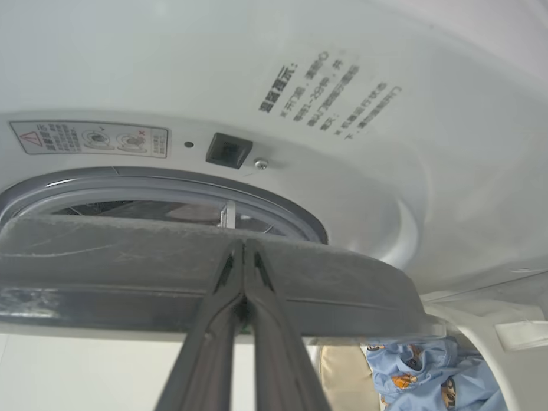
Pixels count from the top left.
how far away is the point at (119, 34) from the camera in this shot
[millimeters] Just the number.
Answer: 75
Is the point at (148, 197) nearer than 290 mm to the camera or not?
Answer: Yes.
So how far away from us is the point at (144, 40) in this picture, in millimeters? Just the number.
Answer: 77
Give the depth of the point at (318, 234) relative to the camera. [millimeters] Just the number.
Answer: 236
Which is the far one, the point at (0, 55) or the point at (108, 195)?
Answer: point at (108, 195)
